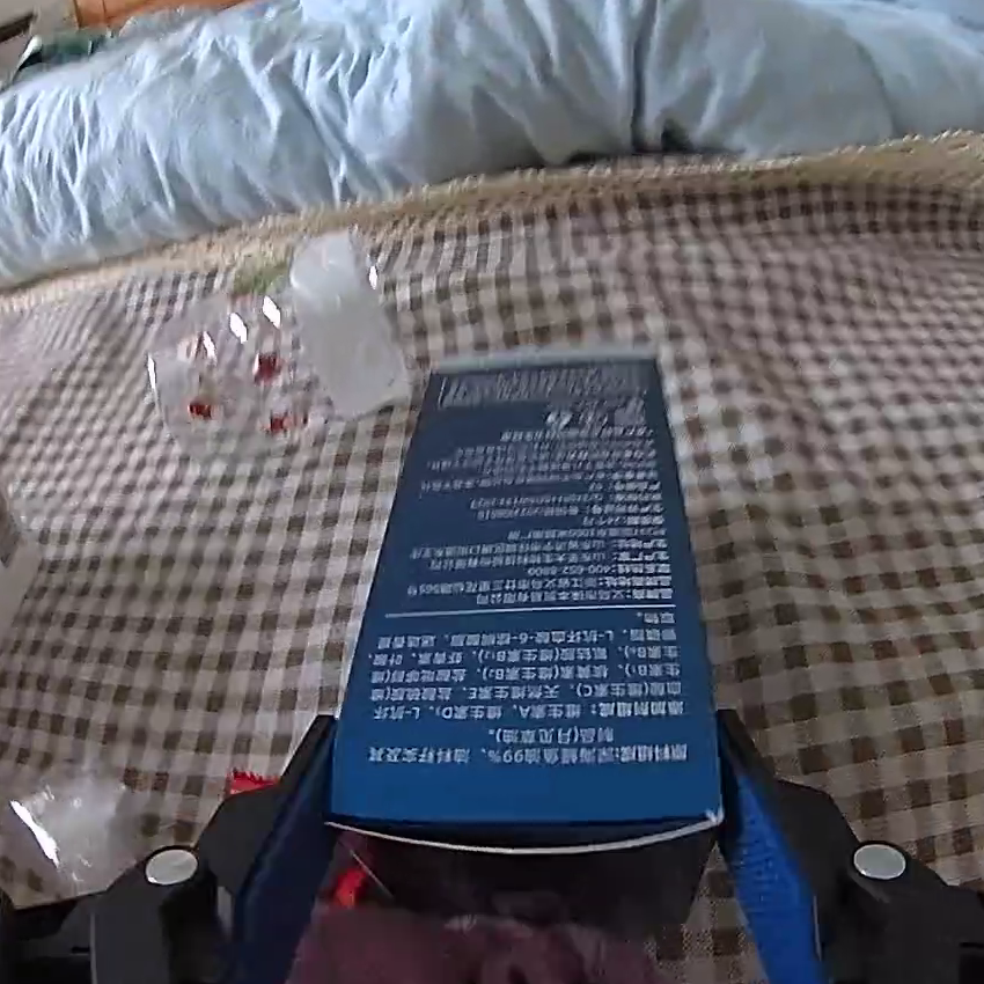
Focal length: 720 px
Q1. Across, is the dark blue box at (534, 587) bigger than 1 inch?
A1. yes

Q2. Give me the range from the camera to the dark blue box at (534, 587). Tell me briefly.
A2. The dark blue box at (534, 587) has a depth from the camera of 4.8 inches.

